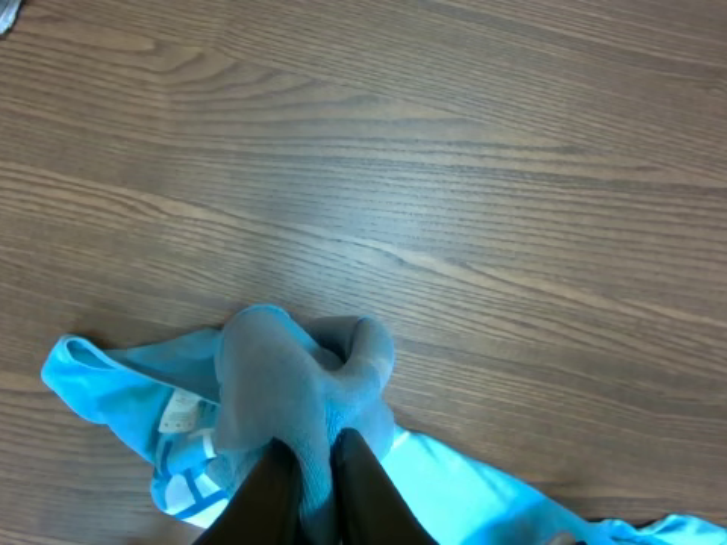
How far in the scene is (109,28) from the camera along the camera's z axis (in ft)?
1.226

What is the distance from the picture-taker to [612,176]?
0.446 meters

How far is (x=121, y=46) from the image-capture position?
0.375 m

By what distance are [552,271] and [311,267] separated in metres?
0.207

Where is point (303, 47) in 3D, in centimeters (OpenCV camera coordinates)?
(-5.0, -18.5, 40.0)

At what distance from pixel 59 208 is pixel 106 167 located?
49 millimetres

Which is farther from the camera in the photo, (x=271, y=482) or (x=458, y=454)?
(x=458, y=454)

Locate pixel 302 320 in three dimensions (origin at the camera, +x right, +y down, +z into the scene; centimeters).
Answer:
(-5.1, 3.9, 39.9)

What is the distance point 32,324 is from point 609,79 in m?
0.523

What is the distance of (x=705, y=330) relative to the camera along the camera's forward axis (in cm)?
46.0

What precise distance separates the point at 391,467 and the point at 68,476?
255 millimetres

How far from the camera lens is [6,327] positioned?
1.178 ft

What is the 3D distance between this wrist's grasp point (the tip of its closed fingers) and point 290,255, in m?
0.311

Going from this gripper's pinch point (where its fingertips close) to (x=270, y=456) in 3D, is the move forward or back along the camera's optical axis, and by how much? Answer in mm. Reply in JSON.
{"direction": "back", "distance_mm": 18}

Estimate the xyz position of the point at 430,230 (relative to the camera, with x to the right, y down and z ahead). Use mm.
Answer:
(55, -35, 417)

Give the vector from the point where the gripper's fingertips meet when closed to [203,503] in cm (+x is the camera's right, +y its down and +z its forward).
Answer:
(-11.1, 13.9, 26.3)

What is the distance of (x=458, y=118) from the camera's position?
422 mm

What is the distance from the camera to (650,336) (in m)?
0.451

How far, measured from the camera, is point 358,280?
407mm

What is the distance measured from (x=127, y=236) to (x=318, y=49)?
217 millimetres

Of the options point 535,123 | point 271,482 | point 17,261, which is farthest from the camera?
point 535,123

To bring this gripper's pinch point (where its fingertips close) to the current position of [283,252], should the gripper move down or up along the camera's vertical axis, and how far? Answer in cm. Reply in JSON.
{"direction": "up", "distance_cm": 5.1}

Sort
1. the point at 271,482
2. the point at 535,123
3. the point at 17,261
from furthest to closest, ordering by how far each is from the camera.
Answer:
the point at 535,123 > the point at 17,261 > the point at 271,482

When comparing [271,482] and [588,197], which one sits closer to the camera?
[271,482]

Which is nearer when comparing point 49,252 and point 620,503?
point 49,252

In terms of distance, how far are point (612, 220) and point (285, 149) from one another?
0.948ft

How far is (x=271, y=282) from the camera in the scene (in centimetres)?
39.5
